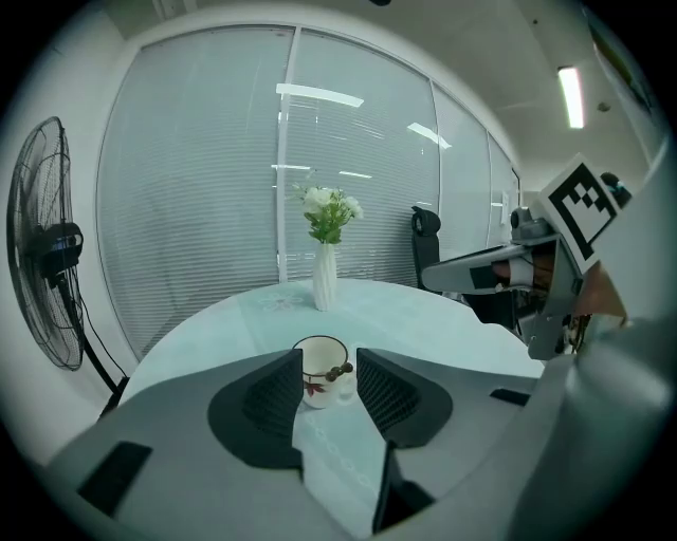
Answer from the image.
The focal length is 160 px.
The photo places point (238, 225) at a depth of sixty-four centimetres.
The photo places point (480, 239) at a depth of one hundred forty-one centimetres.
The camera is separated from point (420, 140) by eighty-four centimetres.
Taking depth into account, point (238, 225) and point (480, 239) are two hundred eighteen centimetres apart.
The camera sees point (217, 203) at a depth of fifty-seven centimetres.
